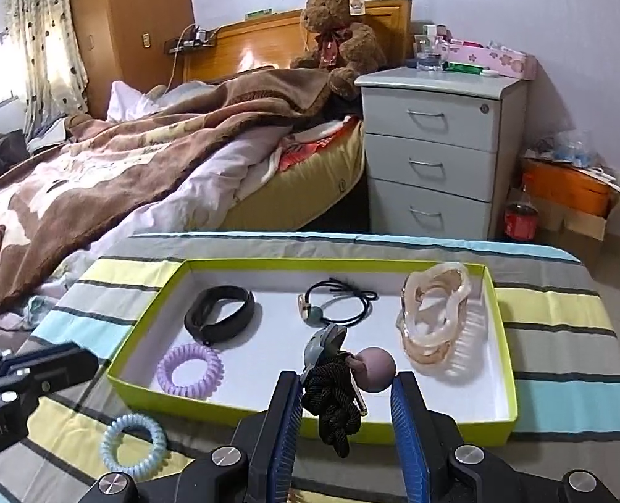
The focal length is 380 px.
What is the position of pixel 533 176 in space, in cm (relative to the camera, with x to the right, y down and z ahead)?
(65.0, -23.6, 96.8)

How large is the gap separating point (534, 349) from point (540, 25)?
1224 mm

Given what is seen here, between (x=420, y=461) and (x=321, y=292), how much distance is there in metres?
0.266

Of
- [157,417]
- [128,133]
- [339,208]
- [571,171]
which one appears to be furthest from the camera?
[128,133]

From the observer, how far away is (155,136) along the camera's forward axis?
1.187 meters

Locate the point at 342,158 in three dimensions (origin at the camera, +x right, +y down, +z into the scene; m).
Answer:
(0.088, -0.262, 1.050)

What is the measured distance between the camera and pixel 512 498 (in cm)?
5.2

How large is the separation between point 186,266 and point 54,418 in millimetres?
192

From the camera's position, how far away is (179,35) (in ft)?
6.409

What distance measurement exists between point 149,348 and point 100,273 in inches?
7.56

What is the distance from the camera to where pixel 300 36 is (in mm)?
1499

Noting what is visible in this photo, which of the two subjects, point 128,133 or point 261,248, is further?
point 128,133

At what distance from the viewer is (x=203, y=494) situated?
0.195 feet

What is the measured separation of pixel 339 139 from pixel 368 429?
96.2 centimetres

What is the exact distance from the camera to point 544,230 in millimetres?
1011

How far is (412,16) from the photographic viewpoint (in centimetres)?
120.8

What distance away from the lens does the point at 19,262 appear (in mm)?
609

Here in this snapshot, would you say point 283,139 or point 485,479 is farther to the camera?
point 283,139

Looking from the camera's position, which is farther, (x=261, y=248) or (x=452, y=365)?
(x=261, y=248)

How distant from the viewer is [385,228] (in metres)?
1.180

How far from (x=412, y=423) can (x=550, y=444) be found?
17.7 centimetres

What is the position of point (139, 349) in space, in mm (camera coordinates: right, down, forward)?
(-140, 76, 281)

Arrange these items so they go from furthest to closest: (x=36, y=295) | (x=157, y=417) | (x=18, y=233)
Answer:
(x=18, y=233) → (x=36, y=295) → (x=157, y=417)
